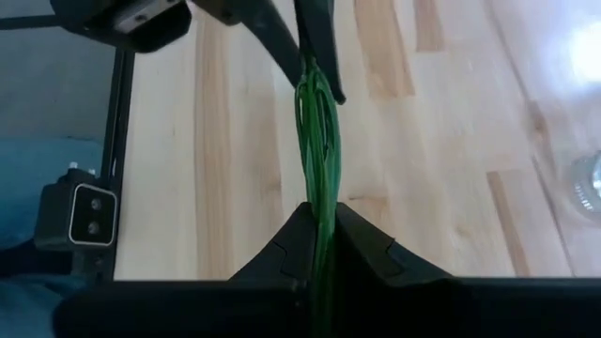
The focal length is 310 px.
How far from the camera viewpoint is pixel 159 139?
285mm

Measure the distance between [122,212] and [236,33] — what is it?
0.209m

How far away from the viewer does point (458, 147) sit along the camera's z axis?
0.273 m

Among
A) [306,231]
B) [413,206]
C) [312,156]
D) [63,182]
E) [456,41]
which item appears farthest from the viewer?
[456,41]

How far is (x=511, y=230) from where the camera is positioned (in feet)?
0.817

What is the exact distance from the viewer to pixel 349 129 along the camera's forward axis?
0.282 m

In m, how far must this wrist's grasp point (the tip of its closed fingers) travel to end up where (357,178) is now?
0.163

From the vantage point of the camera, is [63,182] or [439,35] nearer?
[63,182]

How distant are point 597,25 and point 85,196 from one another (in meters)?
0.500

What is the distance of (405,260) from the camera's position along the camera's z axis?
0.213 feet

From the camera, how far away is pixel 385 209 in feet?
0.845

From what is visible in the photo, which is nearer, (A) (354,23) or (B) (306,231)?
(B) (306,231)

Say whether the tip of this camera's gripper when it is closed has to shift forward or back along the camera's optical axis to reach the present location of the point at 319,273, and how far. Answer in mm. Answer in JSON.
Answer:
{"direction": "back", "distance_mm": 24}

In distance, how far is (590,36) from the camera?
1.005 ft

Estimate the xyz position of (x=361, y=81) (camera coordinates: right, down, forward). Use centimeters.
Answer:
(6.1, -8.3, 29.8)

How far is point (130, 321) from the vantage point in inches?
1.34

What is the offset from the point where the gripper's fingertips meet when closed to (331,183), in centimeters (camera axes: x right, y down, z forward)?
(0.1, -1.3, -0.8)

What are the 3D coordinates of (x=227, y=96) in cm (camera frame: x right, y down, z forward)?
(-6.9, -6.8, 29.7)

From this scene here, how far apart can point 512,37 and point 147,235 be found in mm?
400

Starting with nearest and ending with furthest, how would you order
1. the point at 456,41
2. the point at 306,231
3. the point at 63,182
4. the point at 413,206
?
the point at 306,231
the point at 63,182
the point at 413,206
the point at 456,41

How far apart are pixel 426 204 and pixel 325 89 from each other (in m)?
0.181

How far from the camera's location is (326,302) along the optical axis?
0.274 feet

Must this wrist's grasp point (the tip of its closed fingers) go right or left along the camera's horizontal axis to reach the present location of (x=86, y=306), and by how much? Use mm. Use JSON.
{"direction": "left", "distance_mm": 34}

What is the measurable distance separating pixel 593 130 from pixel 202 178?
1.169 ft

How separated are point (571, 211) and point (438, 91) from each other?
0.150 metres

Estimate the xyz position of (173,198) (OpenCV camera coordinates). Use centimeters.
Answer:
(-11.0, 2.9, 26.6)

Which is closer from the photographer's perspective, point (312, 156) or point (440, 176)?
point (312, 156)
